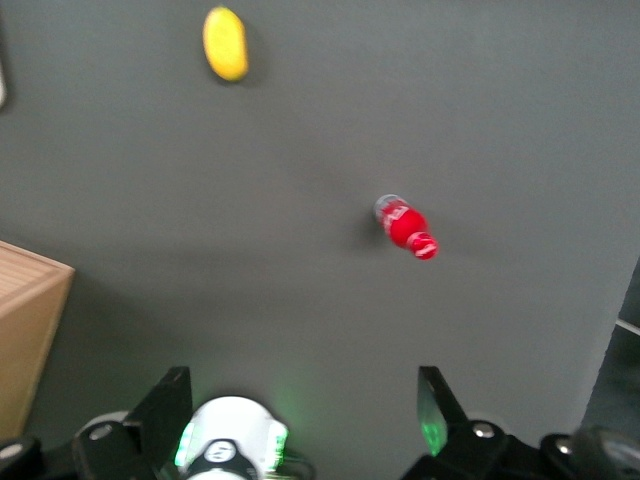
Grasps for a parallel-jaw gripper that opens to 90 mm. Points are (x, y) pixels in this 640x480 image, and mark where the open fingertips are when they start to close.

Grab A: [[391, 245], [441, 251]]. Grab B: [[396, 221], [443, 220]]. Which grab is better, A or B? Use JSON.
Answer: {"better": "A", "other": "misses"}

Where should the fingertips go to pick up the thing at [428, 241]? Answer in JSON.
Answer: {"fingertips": [[413, 265], [430, 218]]}

